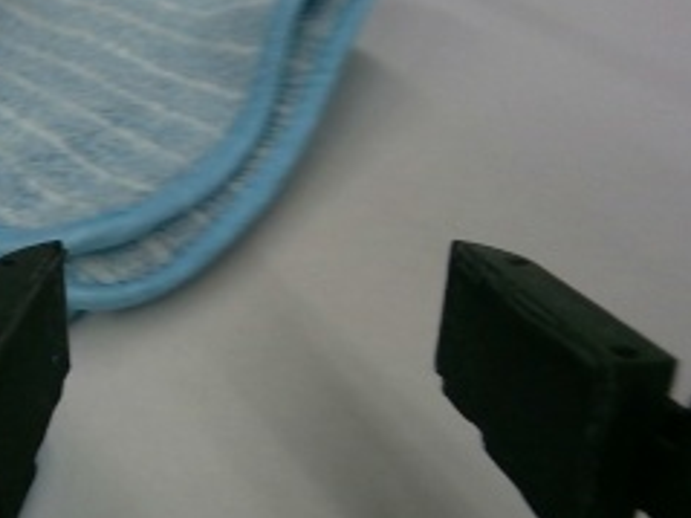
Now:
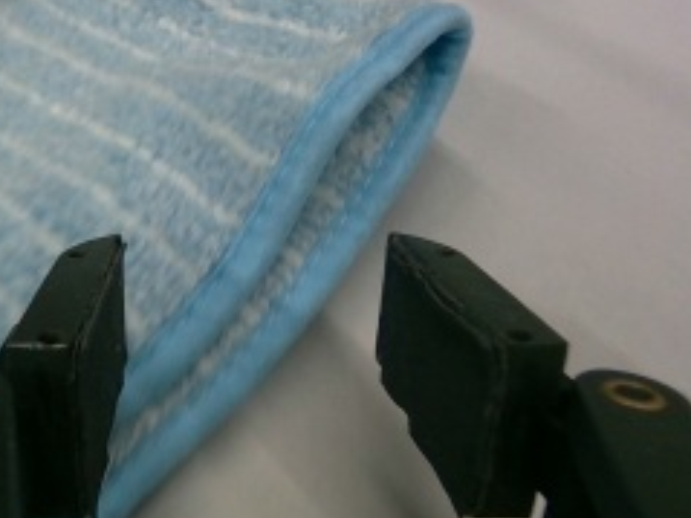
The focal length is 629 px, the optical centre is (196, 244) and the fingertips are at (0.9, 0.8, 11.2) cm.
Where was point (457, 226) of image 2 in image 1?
[397, 126]
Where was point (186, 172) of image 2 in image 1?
[208, 79]
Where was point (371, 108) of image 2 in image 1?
[316, 1]
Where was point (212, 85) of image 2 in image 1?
[211, 21]
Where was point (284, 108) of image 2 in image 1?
[259, 14]
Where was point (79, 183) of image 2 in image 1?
[141, 102]
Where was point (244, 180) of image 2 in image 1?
[244, 68]
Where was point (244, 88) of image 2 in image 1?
[233, 19]
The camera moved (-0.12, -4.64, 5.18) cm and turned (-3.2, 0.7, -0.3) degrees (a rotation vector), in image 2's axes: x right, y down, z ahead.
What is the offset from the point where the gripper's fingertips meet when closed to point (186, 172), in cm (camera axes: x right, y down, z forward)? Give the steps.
In image 1: (208, 79)
Lens distortion: small
Corrected for the turn = (208, 79) rotated by (3.2, -0.7, 0.3) degrees = (201, 41)
Parallax in y = 41 − 172 = -131 px
Pixels from centre = 41 − 244 = -203 px
Depth = (focal length × move down − pixels from centre × move ahead) ÷ parallax = (629 × (-4.64) − (-203) × 5.18) ÷ (-131) = (-2918.56 − (-1051.54)) ÷ (-131) = -1867.02 ÷ (-131) = 14.3 cm
Right of the camera = (x − centre x) × depth ÷ focal length = (186 − 196) × 14.3 ÷ 629 = -0.2 cm
Down from the camera = (y − centre y) × depth ÷ focal length = (172 − 244) × 14.3 ÷ 629 = -1.6 cm
Offset = (right, down, depth) − fingertips = (-0.2, -1.6, 14.3) − (0.9, 0.8, 11.2) = (-1.1, -2.4, 3.1) cm
Between the fingers? no
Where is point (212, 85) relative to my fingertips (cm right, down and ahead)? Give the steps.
In image 1: (211, 21)
Lens distortion: small
Corrected for the turn = (211, 21) rotated by (3.2, -0.7, 0.3) degrees = (205, -19)
Parallax in y = -19 − 85 = -104 px
Pixels from centre = -19 − 244 = -263 px
Depth = (focal length × move down − pixels from centre × move ahead) ÷ parallax = (629 × (-4.64) − (-263) × 5.18) ÷ (-104) = (-2918.56 − (-1362.34)) ÷ (-104) = -1556.22 ÷ (-104) = 15.0 cm
Right of the camera = (x − centre x) × depth ÷ focal length = (212 − 196) × 15.0 ÷ 629 = 0.4 cm
Down from the camera = (y − centre y) × depth ÷ focal length = (85 − 244) × 15.0 ÷ 629 = -3.8 cm
Offset = (right, down, depth) − fingertips = (0.4, -3.8, 15.0) − (0.9, 0.8, 11.2) = (-0.5, -4.6, 3.8) cm
Between the fingers? no
